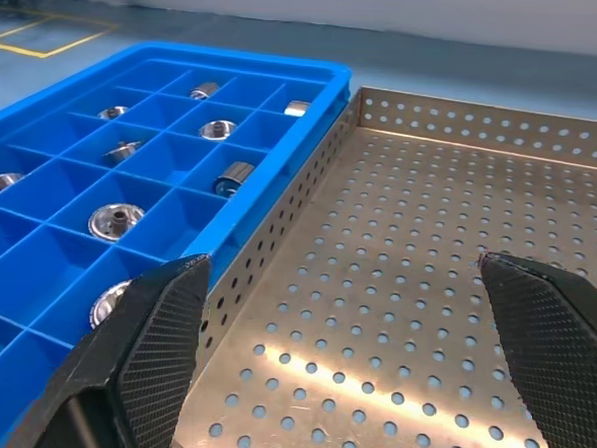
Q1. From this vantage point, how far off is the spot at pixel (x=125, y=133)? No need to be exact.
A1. 34 cm

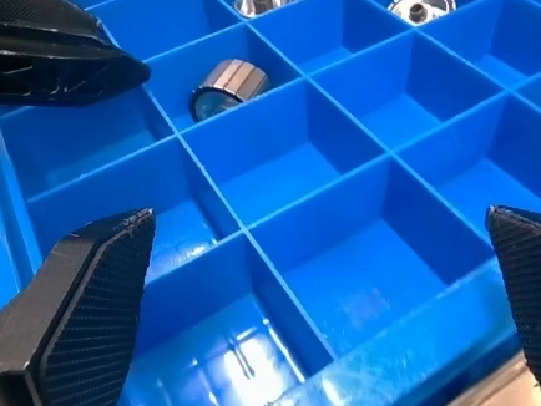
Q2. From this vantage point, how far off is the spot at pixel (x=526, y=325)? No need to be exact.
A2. 9 cm

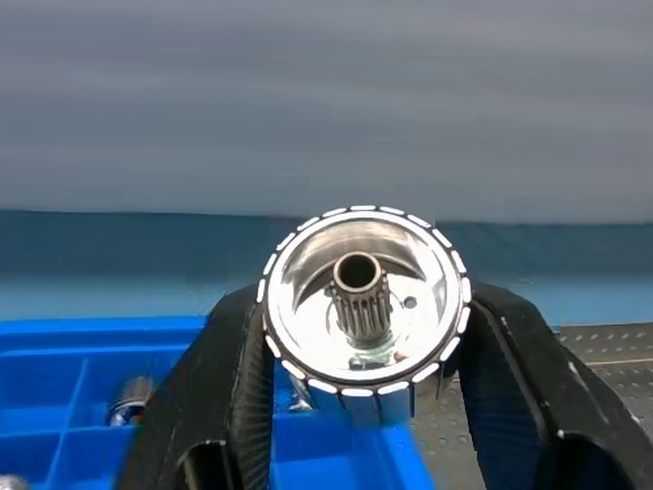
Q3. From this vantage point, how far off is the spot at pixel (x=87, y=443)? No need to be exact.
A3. 26 cm

